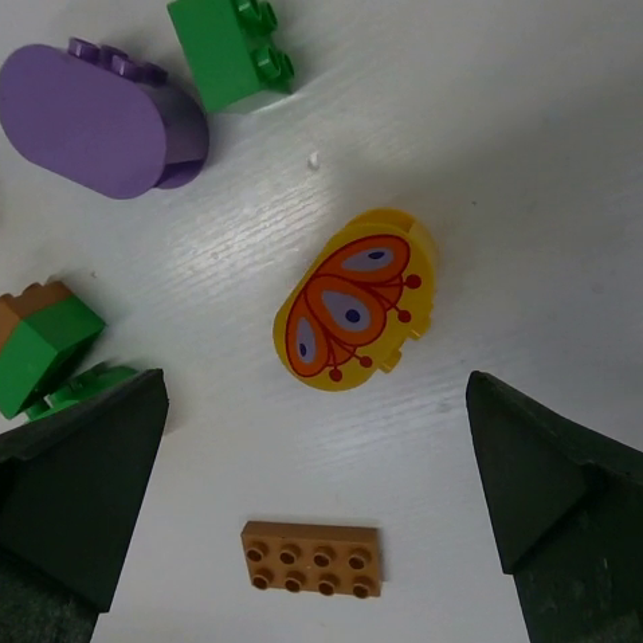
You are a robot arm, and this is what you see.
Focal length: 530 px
[request] If the left side of the image is trimmed away right up to the gripper, is the lego @ [91, 114] removed? Return JSON.
[reply] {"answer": "yes"}
[request] If this image were projected onto a thin screen and watched from behind the screen, would the lego @ [91, 114] appear to the left or right of the green brick @ [235, 61]? Return JSON.
[reply] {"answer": "right"}
